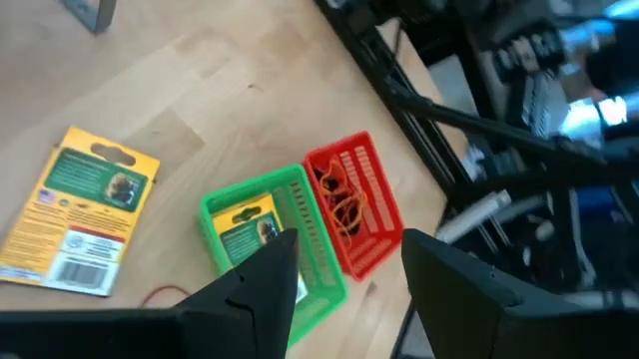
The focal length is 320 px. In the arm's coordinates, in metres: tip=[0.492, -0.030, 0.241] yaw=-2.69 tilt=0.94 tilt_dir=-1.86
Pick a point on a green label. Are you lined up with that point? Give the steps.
Green label: at (85, 176)
Going straight down, the gripper lands at: (149, 263)
Error right in the picture ≈ -0.058 m
Error up in the picture ≈ 0.063 m
Picture right, in the arm's axes = (cos(yaw), sin(yaw)) = (cos(-2.69), sin(-2.69)) = (-0.900, -0.436)
Picture up, in the arm's axes = (-sin(yaw), cos(yaw)) = (0.436, -0.900)
Move = error right × picture right + error up × picture up = -0.058 × (-0.900, -0.436) + 0.063 × (0.436, -0.900) = (0.080, -0.031) m
Target = tip + move = (0.492, -0.030) + (0.080, -0.031) = (0.572, -0.061) m
Distance to move = √(0.080² + (-0.031)²) = 0.086 m
Lined up (within 0.02 m)? 0.086 ≥ 0.02, so no
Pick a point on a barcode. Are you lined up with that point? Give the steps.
Barcode: at (78, 274)
Going straight down, the gripper lands at: (149, 263)
Error right in the picture ≈ -0.050 m
Error up in the picture ≈ -0.010 m
Picture right, in the arm's axes = (cos(yaw), sin(yaw)) = (cos(-2.69), sin(-2.69)) = (-0.900, -0.436)
Picture up, in the arm's axes = (-sin(yaw), cos(yaw)) = (0.436, -0.900)
Move = error right × picture right + error up × picture up = -0.050 × (-0.900, -0.436) + (-0.010) × (0.436, -0.900) = (0.041, 0.031) m
Target = tip + move = (0.492, -0.030) + (0.041, 0.031) = (0.533, 0.001) m
Distance to move = √(0.041² + 0.031²) = 0.051 m
Lined up (within 0.02 m)? 0.051 ≥ 0.02, so no
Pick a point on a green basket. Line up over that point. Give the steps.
Green basket: at (285, 182)
Going straight down, the gripper lands at: (149, 263)
Error right in the picture ≈ 0.109 m
Error up in the picture ≈ 0.086 m
Picture right, in the arm's axes = (cos(yaw), sin(yaw)) = (cos(-2.69), sin(-2.69)) = (-0.900, -0.436)
Picture up, in the arm's axes = (-sin(yaw), cos(yaw)) = (0.436, -0.900)
Move = error right × picture right + error up × picture up = 0.109 × (-0.900, -0.436) + 0.086 × (0.436, -0.900) = (-0.061, -0.125) m
Target = tip + move = (0.492, -0.030) + (-0.061, -0.125) = (0.431, -0.155) m
Distance to move = √((-0.061)² + (-0.125)²) = 0.139 m
Lined up already (within 0.02 m)? 0.139 ≥ 0.02, so no
